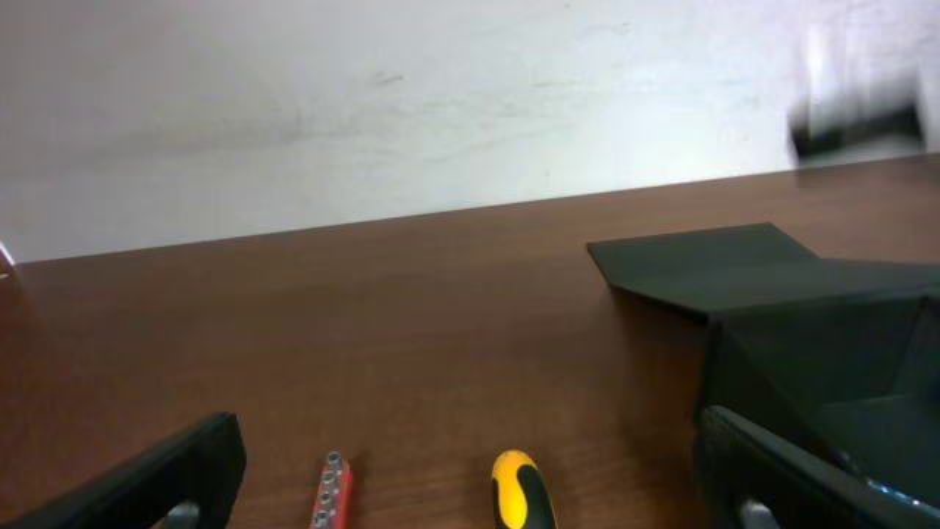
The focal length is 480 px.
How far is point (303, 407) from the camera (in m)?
0.348
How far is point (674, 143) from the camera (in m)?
0.623
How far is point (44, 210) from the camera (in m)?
0.596
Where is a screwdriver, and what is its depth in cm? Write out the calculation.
Location: (520, 476)
Opposite edges: (492, 493), (545, 488)
Size in pixels = √((545 - 492)² + (493 - 488)²) = 53 px
Real size ≈ 2.7 cm
Depth = focal length · real size / size in pixels = 480 · 2.7 / 53 = 24.5 cm
